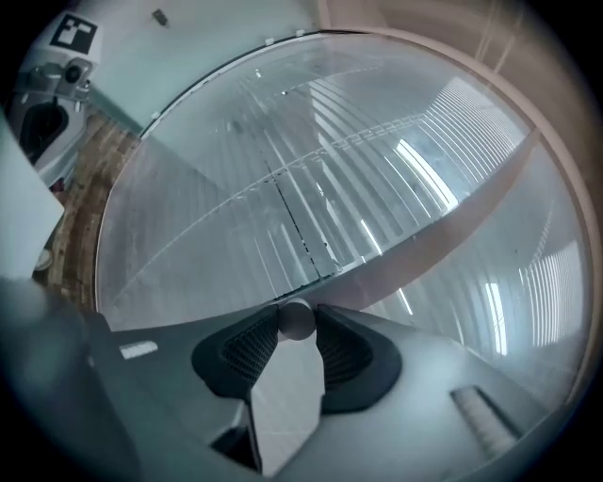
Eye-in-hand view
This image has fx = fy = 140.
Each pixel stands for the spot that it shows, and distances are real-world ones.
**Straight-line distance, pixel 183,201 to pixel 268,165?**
About 201mm.

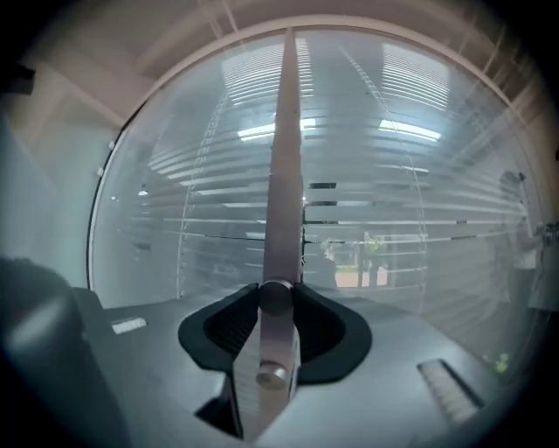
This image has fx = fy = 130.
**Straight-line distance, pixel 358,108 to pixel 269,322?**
About 356mm.

